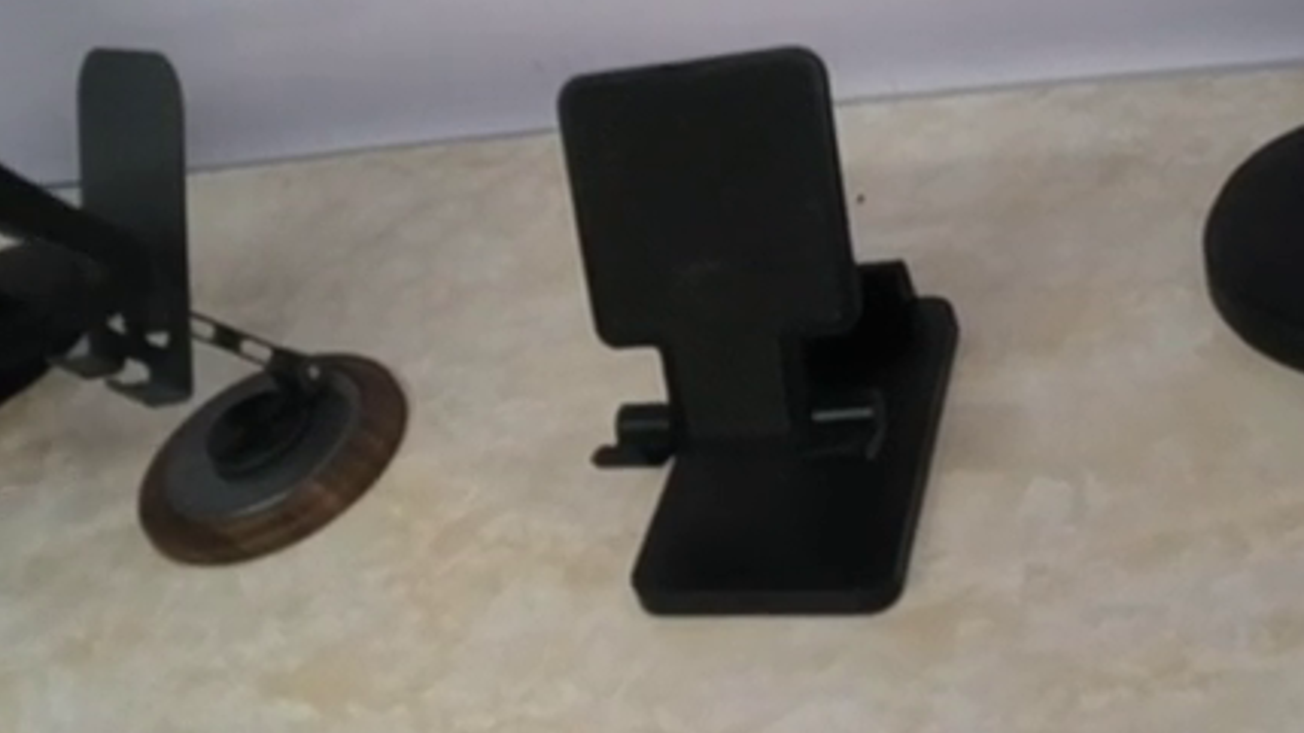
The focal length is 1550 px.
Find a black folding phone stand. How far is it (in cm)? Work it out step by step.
Pixel: (779, 293)
Opposite edges: (740, 55), (800, 611)
Apparent span = sqrt((800 - 740)^2 + (611 - 55)^2) = 559 px
Real span: about 13.4 cm
Distance from the camera = focal length * real span / apparent span = 1550 * 13.4 / 559 = 37.2 cm
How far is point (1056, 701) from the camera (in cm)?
33.5
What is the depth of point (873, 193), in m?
0.516
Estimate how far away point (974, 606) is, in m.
0.362
